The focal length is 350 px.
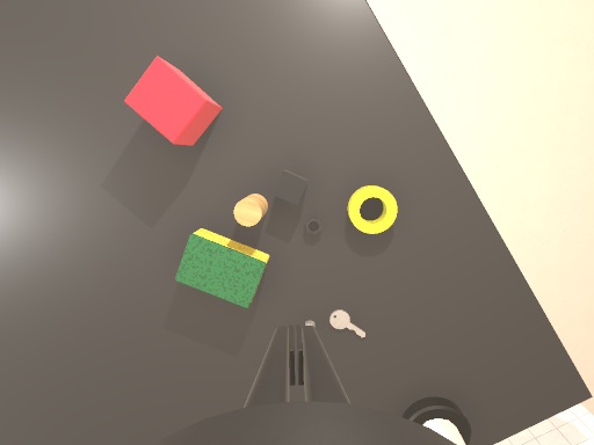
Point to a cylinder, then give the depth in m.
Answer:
(251, 210), 0.391 m

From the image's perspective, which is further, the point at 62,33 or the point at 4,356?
the point at 4,356

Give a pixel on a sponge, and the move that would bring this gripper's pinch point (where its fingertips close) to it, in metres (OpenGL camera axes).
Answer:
(222, 267), offset (-0.089, -0.004, -0.274)

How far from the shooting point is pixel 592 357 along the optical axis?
1.249 m

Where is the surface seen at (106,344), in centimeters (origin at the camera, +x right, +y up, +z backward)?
(-26.7, -17.1, -49.1)

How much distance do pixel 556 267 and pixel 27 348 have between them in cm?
144.4

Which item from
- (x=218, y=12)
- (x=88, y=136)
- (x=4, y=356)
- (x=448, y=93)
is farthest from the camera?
(x=448, y=93)

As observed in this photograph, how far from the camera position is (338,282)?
458 mm

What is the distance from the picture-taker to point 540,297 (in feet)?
3.994

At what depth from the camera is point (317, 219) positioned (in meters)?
0.434

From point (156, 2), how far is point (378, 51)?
263mm

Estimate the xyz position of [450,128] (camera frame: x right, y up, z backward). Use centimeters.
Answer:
(49.3, 30.4, -112.8)

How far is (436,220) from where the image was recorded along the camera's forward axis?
43.8cm

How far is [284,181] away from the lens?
406 millimetres

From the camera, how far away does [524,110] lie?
43.62 inches

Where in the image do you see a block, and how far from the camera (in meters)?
[172, 103], 0.365 meters

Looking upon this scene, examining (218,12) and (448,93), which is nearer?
(218,12)

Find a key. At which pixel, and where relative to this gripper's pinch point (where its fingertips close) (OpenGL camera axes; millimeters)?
(343,322), offset (63, -83, -318)

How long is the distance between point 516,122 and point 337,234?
0.989 metres

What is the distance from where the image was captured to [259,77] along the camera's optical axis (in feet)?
1.364

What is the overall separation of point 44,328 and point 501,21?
4.462ft
